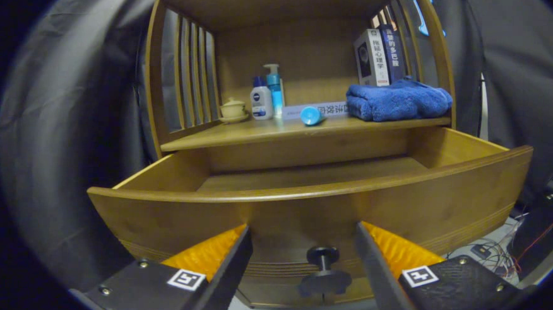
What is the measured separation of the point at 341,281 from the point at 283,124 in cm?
32.2

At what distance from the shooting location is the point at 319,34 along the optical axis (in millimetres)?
543

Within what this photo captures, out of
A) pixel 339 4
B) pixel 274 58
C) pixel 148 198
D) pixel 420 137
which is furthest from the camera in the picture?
pixel 274 58

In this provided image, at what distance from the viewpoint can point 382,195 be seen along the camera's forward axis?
0.128m

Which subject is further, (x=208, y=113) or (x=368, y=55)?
(x=208, y=113)

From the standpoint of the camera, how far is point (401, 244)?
95mm

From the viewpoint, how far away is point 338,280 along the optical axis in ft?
0.358

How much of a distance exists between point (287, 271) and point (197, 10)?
638mm

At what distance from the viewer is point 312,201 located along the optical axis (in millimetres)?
134

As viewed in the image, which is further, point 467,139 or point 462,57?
point 462,57

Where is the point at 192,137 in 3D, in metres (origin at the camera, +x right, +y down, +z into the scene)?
(-0.174, -0.040, 0.404)

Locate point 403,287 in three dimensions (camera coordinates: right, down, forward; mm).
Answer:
(50, 66, 57)

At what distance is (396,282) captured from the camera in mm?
62

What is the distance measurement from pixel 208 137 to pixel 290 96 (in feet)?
1.134

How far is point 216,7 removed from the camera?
0.393m

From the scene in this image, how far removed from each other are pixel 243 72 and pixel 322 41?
278 mm

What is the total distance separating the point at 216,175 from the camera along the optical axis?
1.580ft

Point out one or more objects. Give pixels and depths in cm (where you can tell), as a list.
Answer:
- small lidded cup [232,109]: 55.0 cm
- knob [324,268]
- bench [250,132]: 34.3 cm
- blue cap [310,115]: 32.0 cm
- folded towel [398,99]: 26.0 cm
